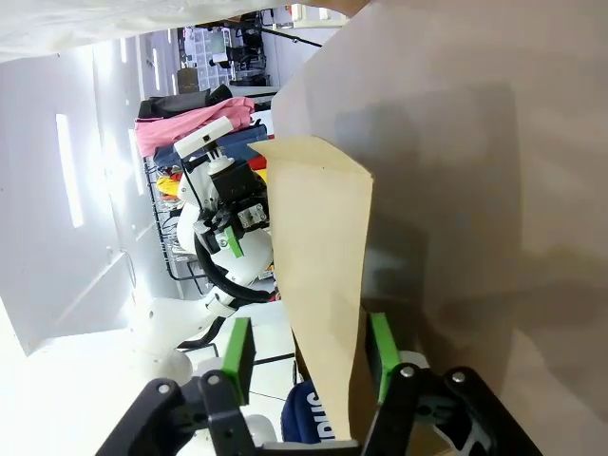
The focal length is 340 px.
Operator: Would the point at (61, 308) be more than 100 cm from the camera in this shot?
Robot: Yes
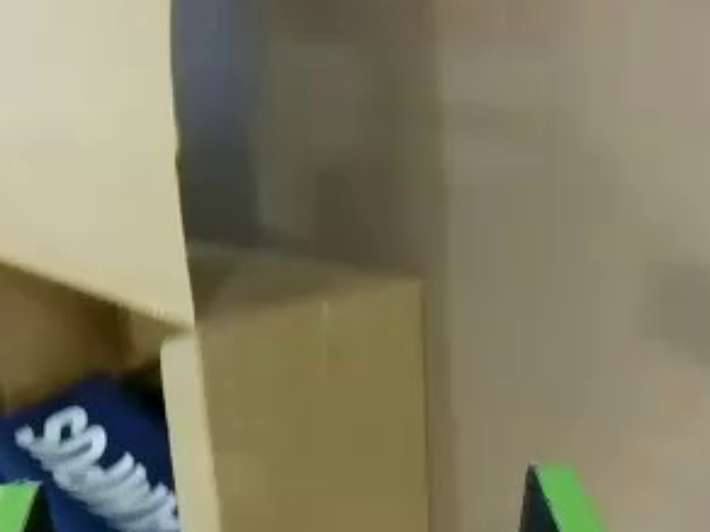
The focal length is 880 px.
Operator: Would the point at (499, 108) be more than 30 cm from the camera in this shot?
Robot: No
